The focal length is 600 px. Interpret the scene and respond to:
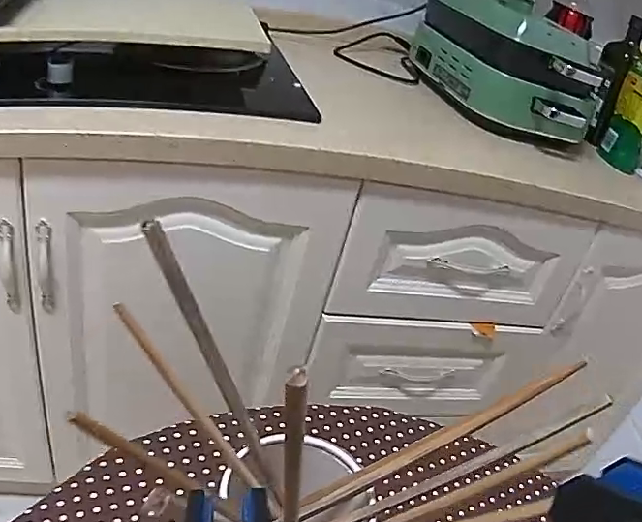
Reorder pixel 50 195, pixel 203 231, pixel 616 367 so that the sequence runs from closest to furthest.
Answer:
pixel 50 195, pixel 203 231, pixel 616 367

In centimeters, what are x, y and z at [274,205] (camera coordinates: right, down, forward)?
(-5.2, -6.4, 68.4)

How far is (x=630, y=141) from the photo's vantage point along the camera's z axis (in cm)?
90.3

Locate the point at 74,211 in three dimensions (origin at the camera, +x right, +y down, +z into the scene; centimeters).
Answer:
(-27.2, -6.2, 62.8)

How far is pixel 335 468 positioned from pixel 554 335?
2.439 feet

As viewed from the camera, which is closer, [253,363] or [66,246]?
[66,246]

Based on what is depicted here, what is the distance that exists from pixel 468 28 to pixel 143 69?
0.474m

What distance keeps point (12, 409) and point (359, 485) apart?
72.2 cm

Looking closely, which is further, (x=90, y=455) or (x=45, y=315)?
(x=90, y=455)

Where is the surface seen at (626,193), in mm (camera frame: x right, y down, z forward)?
(475, -120, 838)

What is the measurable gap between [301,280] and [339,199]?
0.124m

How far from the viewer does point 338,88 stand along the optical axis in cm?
83.2

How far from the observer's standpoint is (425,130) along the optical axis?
30.71 inches

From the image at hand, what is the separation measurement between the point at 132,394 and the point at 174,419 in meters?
0.088

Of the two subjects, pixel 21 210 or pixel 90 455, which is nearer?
pixel 21 210

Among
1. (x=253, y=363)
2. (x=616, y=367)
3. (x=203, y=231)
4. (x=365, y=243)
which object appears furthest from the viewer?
(x=616, y=367)

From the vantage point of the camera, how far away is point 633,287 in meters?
0.901

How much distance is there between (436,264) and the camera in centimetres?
78.9

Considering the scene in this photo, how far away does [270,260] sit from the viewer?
28.76 inches

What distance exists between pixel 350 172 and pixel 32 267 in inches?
15.30

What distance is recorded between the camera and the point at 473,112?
84.6cm

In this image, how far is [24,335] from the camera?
0.714m

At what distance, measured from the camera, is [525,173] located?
75.6 cm
